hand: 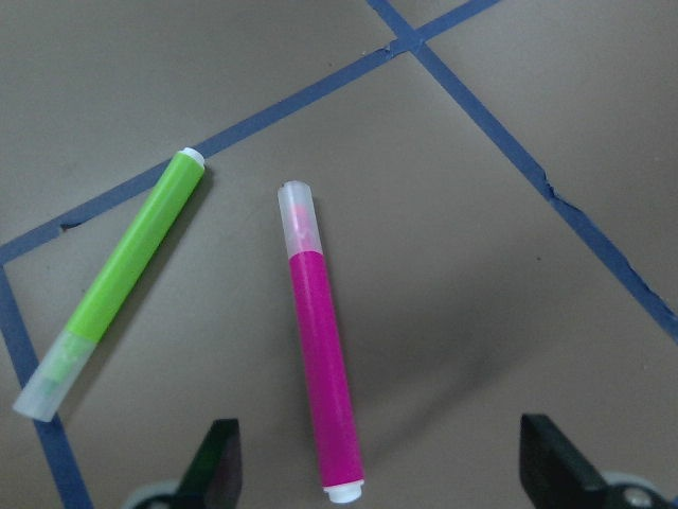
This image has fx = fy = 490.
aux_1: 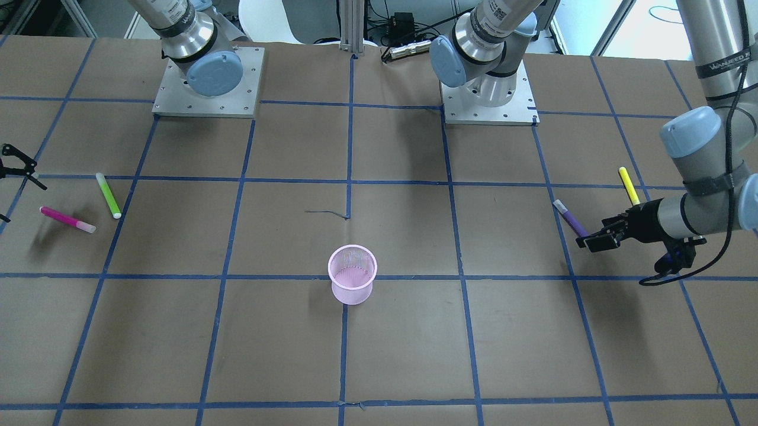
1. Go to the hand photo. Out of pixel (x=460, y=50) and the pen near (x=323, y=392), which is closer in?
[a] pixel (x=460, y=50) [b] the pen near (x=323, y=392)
[b]
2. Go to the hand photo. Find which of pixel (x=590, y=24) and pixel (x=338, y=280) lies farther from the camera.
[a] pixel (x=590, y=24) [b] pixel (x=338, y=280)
[a]
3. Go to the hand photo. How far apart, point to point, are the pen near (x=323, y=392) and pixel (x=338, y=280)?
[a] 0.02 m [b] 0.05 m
[b]
